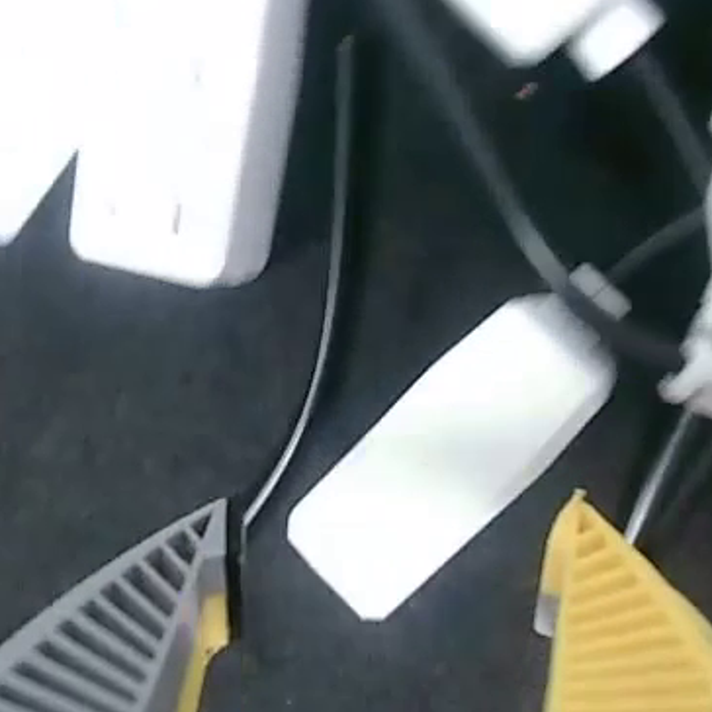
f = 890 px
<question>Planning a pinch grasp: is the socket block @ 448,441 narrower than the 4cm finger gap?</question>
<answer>Yes.</answer>
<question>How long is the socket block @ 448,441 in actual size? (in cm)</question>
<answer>Around 5.3cm.</answer>
